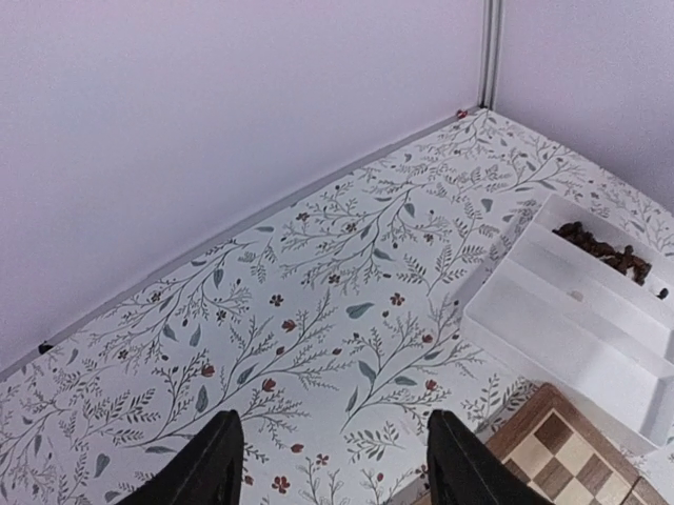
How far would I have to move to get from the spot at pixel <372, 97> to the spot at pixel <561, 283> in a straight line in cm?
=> Roughly 41.1 cm in a straight line.
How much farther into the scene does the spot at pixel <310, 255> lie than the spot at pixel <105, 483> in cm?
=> By about 19.3 cm.
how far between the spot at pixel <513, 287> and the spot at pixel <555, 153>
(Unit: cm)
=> The distance is about 35.3 cm.
